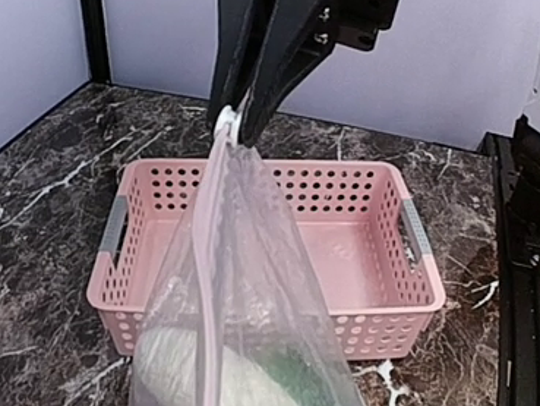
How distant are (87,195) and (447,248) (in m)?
0.448

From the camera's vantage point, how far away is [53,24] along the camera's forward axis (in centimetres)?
77.5

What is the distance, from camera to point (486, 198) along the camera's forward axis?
25.44 inches

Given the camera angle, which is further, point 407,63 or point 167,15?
point 167,15

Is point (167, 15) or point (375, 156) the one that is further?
point (167, 15)

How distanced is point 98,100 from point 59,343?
50.4cm

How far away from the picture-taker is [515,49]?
0.699 m

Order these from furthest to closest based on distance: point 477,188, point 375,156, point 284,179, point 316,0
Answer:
point 375,156 → point 477,188 → point 284,179 → point 316,0

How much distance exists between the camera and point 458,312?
49.3 centimetres

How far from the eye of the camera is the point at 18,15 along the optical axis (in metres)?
0.685

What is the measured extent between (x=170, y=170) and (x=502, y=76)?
54.5 centimetres

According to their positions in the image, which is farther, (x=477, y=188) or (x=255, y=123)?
(x=477, y=188)

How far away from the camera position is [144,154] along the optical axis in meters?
0.692

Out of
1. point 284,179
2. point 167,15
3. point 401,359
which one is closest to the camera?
point 401,359

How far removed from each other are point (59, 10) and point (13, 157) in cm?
29.1

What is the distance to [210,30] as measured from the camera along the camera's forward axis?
831 mm

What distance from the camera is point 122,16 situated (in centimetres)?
86.5

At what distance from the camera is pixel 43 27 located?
0.748 meters

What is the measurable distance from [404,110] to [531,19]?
0.855ft

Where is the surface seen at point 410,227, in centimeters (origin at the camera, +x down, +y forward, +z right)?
(2.4, 46.9, 13.5)

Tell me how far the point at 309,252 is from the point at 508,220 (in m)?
0.268

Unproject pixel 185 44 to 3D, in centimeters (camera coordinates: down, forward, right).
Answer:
(-28.3, 86.0, -14.8)

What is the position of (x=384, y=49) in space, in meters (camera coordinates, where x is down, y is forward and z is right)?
(-0.240, 0.761, 0.186)
